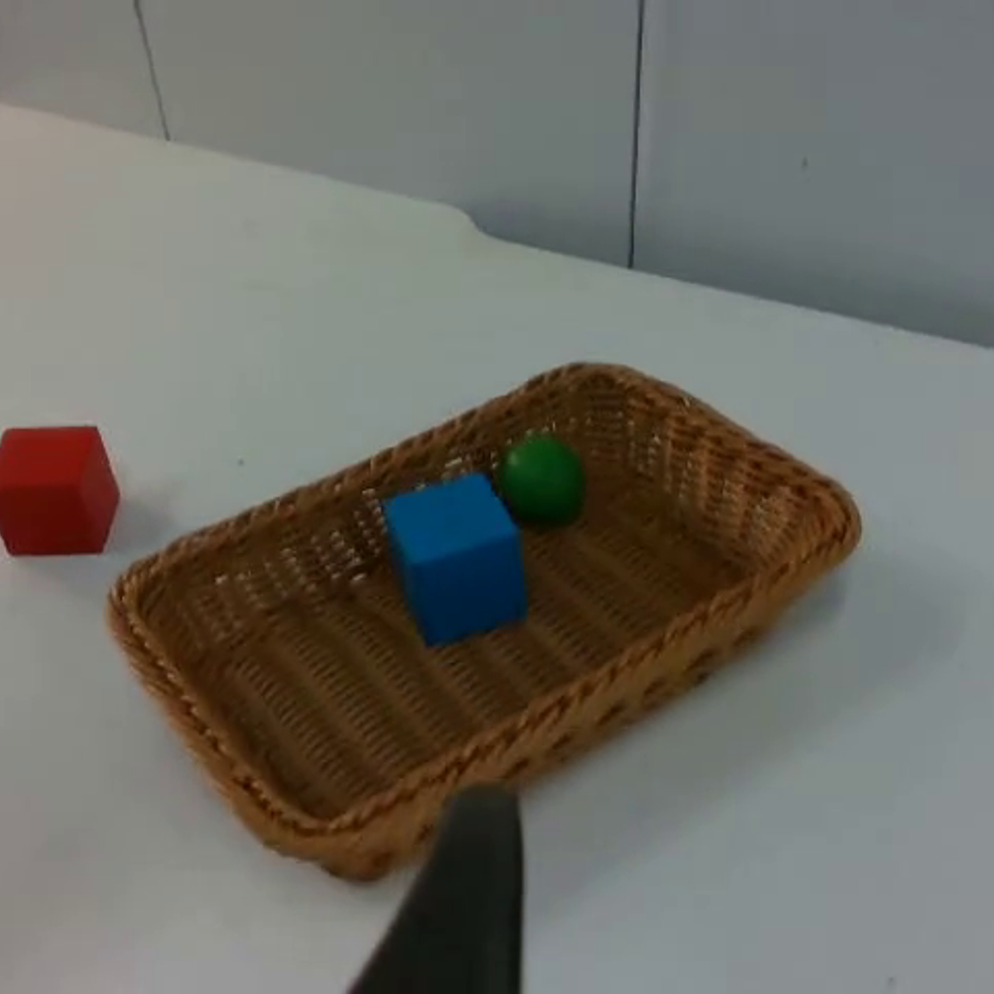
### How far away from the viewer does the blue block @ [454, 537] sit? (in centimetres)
54.7

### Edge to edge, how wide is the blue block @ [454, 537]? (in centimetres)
5.3

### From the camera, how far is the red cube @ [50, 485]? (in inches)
24.3

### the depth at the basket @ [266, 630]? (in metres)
0.578

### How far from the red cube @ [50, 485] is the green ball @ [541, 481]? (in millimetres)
239

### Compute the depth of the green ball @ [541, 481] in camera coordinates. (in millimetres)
607

